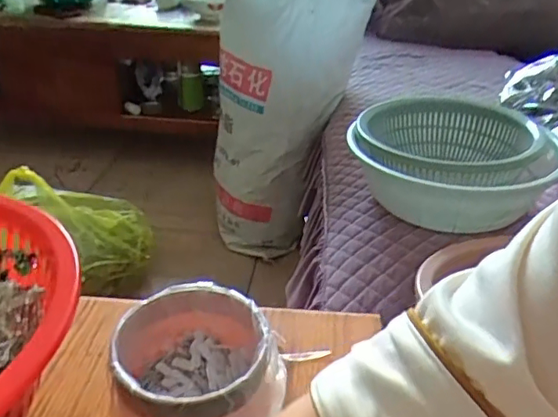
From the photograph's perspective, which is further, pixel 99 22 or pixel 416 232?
pixel 99 22

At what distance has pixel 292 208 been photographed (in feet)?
4.745

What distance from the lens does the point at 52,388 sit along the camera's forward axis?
1.566 feet

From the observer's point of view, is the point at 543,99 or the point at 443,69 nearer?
the point at 543,99

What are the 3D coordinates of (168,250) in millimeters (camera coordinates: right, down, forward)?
(-291, 111, 1468)

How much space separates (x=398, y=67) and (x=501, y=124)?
1.444 feet

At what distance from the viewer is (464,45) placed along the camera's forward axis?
1444mm

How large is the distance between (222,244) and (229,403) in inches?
44.95

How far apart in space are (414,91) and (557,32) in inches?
18.76

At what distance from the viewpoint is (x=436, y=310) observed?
21.3cm

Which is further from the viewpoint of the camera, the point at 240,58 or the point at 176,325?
the point at 240,58

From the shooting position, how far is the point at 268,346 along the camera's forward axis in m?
0.415

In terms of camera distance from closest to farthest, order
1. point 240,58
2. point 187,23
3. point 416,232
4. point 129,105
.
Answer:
point 416,232 → point 240,58 → point 187,23 → point 129,105

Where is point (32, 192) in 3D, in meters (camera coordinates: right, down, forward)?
(-0.556, -0.037, 1.263)

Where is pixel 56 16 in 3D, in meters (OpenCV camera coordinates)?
(-0.559, -0.483, 1.386)

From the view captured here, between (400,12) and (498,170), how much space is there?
3.101ft

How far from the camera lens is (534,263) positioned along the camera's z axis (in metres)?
0.207

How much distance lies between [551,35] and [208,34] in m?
0.944

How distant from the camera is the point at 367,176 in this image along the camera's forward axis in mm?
985

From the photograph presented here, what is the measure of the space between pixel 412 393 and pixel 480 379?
0.079ft

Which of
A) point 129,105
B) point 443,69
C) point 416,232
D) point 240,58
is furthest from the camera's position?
point 129,105

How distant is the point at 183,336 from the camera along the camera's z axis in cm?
47.9

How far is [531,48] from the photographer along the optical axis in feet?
4.681
